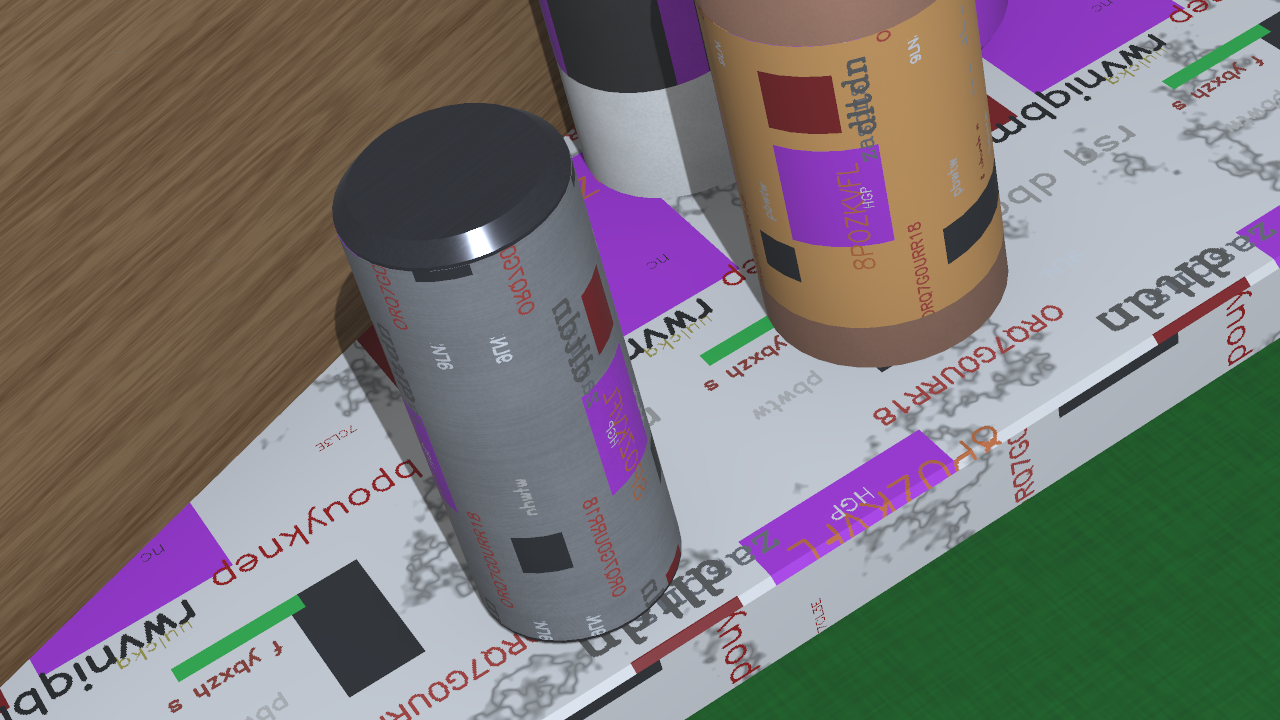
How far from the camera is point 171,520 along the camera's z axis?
24.70 inches

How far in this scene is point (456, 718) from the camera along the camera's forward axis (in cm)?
55.9

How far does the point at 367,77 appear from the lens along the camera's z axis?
63.4 cm

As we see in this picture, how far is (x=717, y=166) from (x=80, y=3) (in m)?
0.204

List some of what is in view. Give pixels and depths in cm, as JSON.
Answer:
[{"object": "can", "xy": [512, 366], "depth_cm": 49.8}]

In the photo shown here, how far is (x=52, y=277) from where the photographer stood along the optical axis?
56.7 cm

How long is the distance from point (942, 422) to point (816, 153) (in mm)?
82

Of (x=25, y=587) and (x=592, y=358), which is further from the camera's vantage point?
(x=25, y=587)

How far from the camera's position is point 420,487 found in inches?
24.29

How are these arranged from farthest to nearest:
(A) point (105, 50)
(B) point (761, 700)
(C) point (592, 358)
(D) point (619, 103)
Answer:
1. (B) point (761, 700)
2. (D) point (619, 103)
3. (A) point (105, 50)
4. (C) point (592, 358)

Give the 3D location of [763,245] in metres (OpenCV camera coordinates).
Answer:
(0.032, -0.030, 0.605)

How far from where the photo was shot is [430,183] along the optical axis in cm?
49.1

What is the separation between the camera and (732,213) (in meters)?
0.671

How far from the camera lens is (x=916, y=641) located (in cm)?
134.2

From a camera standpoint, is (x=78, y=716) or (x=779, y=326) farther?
(x=779, y=326)

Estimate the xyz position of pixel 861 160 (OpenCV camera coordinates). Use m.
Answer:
(0.054, -0.049, 0.564)

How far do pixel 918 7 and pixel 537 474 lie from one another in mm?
141

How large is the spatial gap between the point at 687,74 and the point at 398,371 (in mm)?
176
